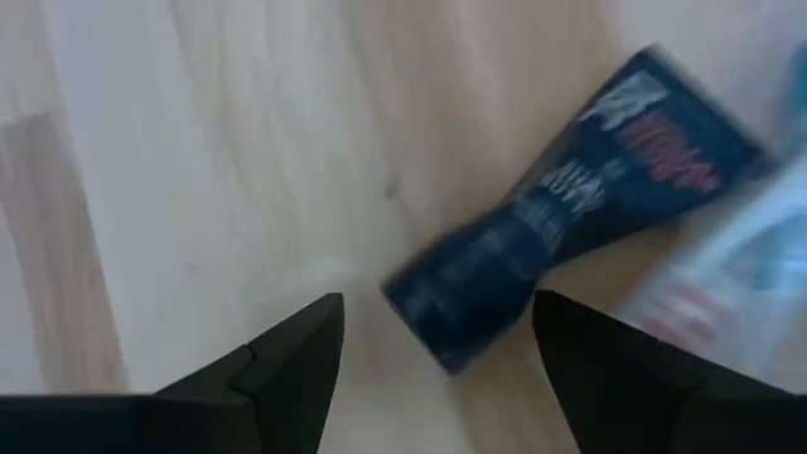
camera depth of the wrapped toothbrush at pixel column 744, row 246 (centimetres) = 11
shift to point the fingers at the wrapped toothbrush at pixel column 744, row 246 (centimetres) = right by 8, then up by 1
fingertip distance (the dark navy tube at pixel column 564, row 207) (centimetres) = 4
